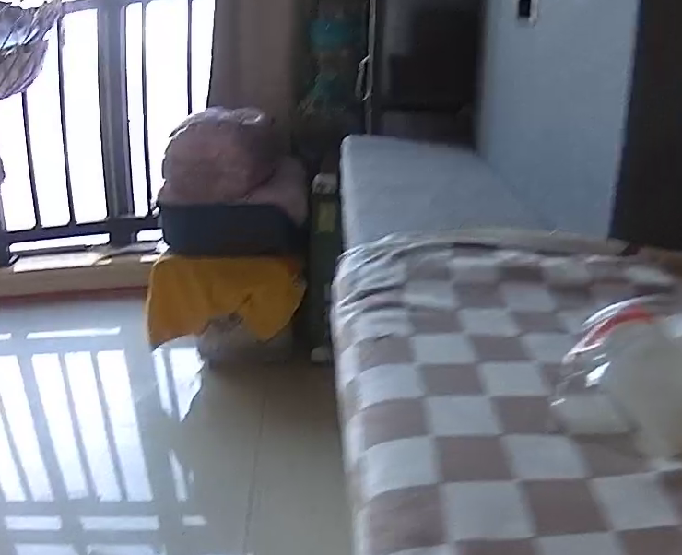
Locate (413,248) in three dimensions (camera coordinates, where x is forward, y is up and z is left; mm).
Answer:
(588, 25, -61)

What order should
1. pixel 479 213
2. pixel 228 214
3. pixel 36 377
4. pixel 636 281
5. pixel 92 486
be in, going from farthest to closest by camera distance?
pixel 36 377 → pixel 228 214 → pixel 92 486 → pixel 479 213 → pixel 636 281

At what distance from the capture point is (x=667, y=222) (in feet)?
1.954

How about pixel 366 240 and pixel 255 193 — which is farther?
pixel 255 193

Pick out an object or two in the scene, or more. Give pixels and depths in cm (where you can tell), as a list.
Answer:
- checkered cloth (515, 514): 28.7 cm
- clear plastic bottle (653, 376)

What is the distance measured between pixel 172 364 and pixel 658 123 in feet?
4.379

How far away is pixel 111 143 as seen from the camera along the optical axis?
6.722 feet

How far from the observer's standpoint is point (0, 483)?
1201 millimetres

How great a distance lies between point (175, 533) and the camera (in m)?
1.075

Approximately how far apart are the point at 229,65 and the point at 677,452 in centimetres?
170.9

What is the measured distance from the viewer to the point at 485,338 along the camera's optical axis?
459 mm

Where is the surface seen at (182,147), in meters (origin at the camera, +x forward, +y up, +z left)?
(1.464, 0.290, 0.346)

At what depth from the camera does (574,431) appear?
35.3 centimetres

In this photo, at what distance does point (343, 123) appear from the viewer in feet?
5.723

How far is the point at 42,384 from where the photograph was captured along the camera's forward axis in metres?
1.571

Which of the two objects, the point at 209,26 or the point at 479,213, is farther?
the point at 209,26

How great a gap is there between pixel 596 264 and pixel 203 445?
0.963 metres

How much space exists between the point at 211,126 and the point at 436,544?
4.330 feet
